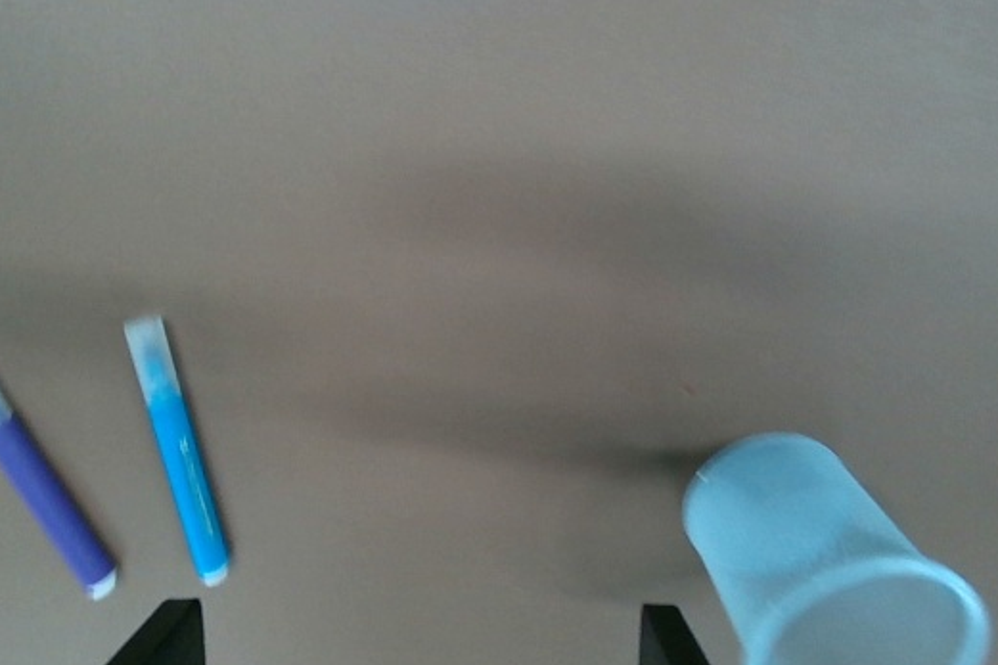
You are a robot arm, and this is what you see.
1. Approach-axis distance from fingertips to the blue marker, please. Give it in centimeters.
Still 16.8 centimetres.
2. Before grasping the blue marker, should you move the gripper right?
no
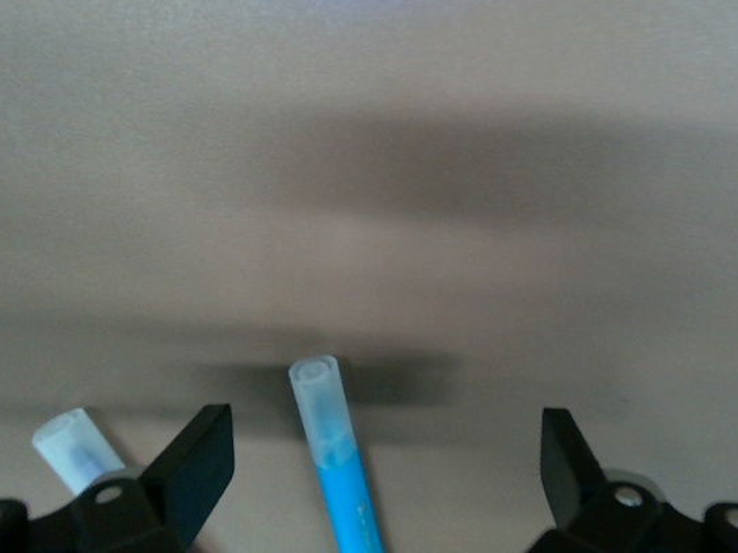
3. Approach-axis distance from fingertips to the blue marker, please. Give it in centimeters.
Still 1.1 centimetres.
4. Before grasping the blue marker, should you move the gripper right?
no
